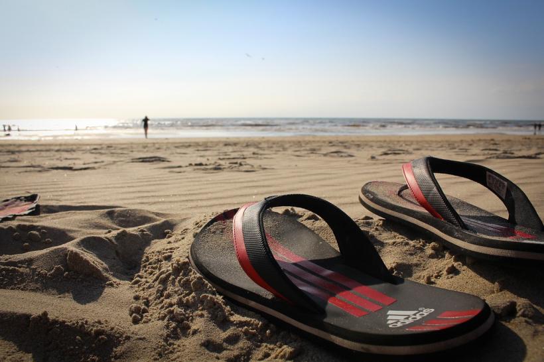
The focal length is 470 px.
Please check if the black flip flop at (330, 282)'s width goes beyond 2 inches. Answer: yes
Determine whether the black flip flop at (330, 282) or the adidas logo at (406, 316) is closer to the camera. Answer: The adidas logo is nearer.
